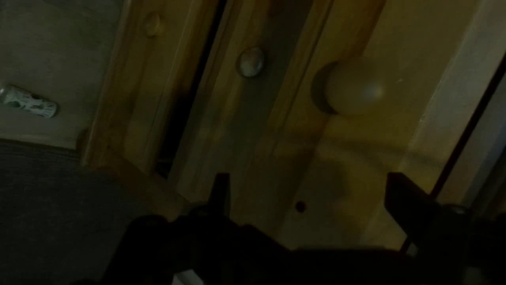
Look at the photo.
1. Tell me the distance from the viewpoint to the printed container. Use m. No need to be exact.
Roughly 0.63 metres from the viewpoint.
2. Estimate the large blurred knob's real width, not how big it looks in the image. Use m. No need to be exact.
Close to 0.04 metres.
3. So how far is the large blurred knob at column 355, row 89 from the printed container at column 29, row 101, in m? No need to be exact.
Looks like 0.71 metres.
